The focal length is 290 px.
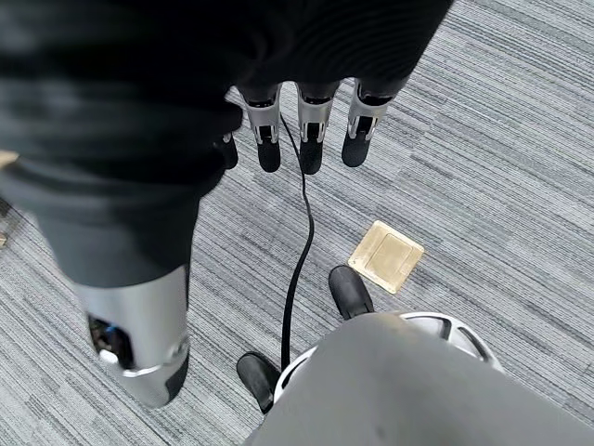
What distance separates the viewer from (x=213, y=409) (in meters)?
0.62

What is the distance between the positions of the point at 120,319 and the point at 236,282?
0.60 m

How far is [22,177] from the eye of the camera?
0.129 ft

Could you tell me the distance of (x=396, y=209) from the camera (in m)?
0.60

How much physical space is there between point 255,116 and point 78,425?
858 millimetres

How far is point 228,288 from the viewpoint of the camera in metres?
0.64

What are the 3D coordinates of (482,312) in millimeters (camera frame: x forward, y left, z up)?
(563, -381, -145)

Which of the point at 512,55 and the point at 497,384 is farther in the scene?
the point at 512,55

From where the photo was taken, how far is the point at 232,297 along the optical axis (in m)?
0.64

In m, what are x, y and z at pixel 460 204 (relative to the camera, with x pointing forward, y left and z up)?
(0.589, -0.356, 0.064)

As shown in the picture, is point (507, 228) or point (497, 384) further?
point (507, 228)

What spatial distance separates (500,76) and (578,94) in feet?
0.51

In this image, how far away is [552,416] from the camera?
104mm

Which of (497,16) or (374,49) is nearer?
(374,49)

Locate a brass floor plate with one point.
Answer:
[385, 255]

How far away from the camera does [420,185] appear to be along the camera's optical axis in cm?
60.1

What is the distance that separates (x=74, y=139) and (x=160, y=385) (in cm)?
5.3

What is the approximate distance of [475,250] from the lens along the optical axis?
0.58m
